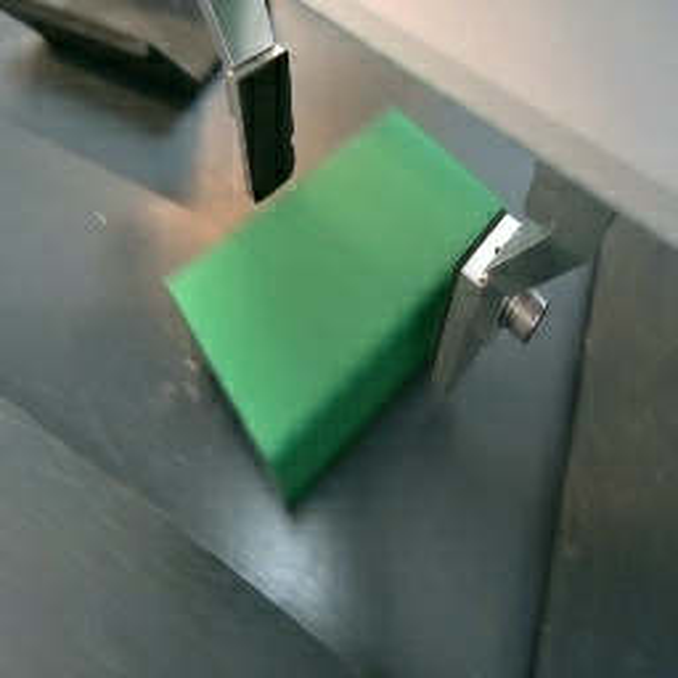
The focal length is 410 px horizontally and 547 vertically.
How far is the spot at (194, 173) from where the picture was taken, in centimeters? 20.2 centimeters.
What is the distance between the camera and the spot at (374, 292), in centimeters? 12.6 centimeters.
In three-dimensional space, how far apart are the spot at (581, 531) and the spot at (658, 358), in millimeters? 47 millimeters.
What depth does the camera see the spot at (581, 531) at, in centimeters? 11.7 centimeters.
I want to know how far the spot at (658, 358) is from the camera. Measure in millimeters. 125 millimeters.
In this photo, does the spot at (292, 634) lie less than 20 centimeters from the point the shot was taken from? Yes.
